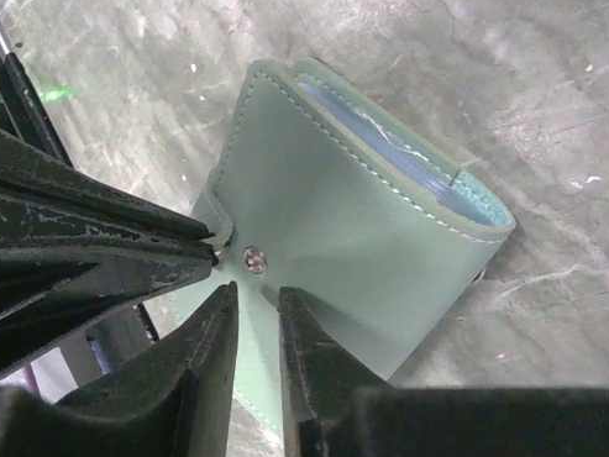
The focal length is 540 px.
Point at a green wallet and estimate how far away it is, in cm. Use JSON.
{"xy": [346, 213], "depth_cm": 13.2}
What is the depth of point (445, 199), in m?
0.127
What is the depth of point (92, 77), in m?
0.246
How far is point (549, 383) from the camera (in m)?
0.133
